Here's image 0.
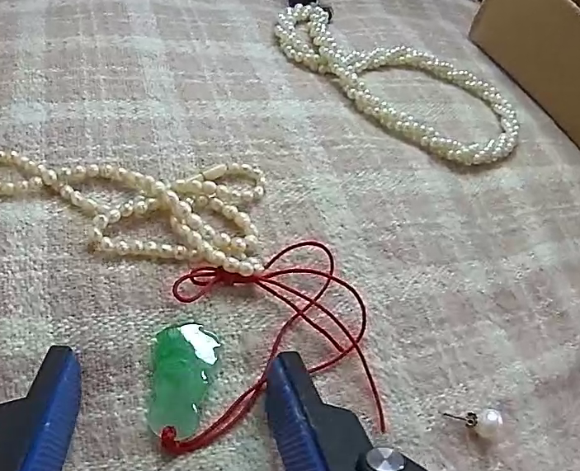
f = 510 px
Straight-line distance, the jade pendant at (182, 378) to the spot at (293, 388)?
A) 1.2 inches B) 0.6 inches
A
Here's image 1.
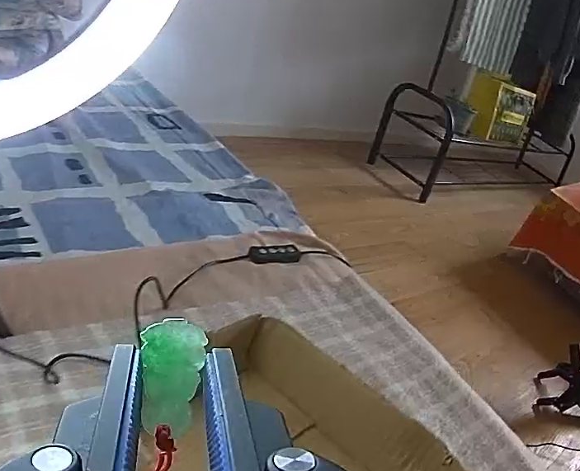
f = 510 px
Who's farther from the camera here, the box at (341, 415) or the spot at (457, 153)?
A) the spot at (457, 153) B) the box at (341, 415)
A
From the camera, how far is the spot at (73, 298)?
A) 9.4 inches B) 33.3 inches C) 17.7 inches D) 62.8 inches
C
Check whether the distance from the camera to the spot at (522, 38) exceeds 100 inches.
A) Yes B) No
B
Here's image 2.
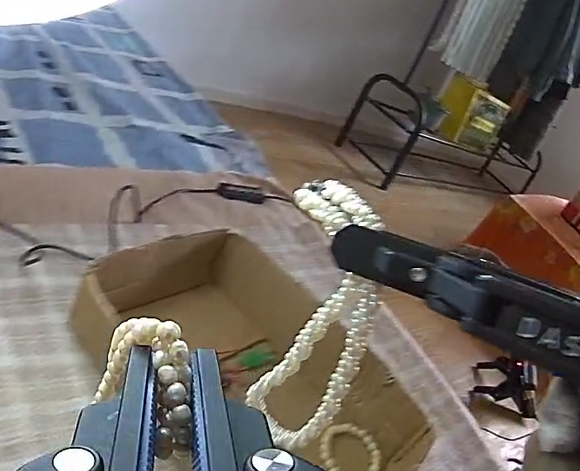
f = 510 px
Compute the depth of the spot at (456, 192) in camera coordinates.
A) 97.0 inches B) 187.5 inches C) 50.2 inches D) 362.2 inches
A
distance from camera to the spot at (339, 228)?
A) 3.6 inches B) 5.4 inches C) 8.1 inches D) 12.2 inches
C
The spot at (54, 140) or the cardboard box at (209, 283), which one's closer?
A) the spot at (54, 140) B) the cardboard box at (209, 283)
B
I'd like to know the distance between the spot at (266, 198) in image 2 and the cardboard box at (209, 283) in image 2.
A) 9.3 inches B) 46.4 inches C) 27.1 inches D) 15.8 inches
A
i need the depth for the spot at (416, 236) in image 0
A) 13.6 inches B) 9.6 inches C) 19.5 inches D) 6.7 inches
D
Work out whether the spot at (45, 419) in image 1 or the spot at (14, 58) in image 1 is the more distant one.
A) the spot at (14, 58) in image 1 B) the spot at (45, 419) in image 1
B
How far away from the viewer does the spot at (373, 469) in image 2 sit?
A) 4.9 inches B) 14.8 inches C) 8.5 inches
B
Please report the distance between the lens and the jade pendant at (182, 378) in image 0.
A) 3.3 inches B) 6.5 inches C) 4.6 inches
C
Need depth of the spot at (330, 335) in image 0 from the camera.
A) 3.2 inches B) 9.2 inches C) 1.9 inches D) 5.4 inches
D
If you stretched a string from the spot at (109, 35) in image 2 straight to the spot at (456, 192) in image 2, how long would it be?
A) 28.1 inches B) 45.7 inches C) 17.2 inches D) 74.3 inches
D
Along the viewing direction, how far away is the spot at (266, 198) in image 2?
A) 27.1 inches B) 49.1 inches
A
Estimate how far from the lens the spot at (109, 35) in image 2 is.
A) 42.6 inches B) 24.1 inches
A
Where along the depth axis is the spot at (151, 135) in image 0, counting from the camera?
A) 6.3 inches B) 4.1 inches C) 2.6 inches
A
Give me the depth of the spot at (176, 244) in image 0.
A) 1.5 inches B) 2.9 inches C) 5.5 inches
C
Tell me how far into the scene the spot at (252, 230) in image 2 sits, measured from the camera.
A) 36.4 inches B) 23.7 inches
B
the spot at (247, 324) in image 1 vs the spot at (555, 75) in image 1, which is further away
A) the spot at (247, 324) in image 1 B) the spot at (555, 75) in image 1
B
